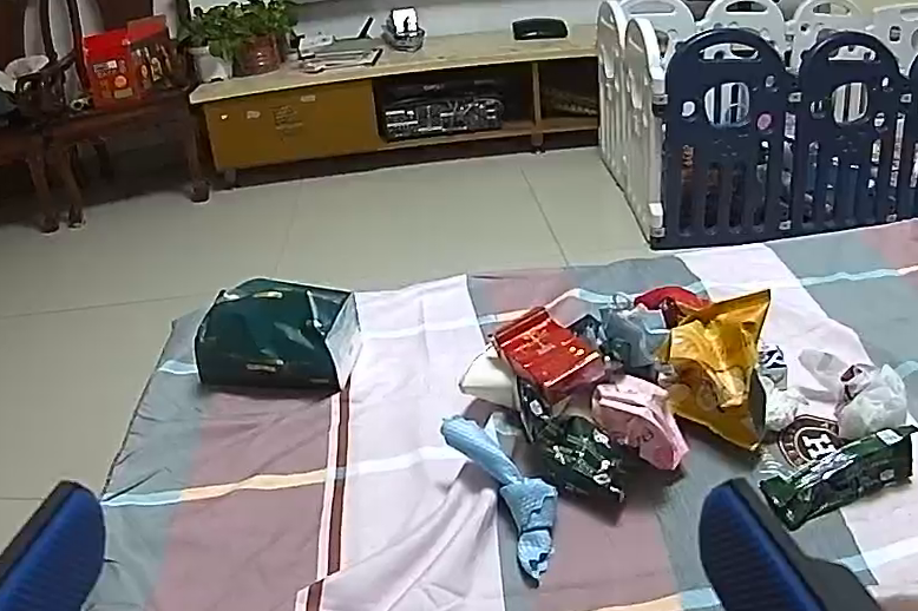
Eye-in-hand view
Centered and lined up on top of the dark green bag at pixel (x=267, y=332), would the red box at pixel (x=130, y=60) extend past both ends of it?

Yes

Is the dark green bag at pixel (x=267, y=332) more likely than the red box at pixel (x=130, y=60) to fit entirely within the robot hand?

Yes

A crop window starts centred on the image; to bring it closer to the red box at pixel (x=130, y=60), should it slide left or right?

Left

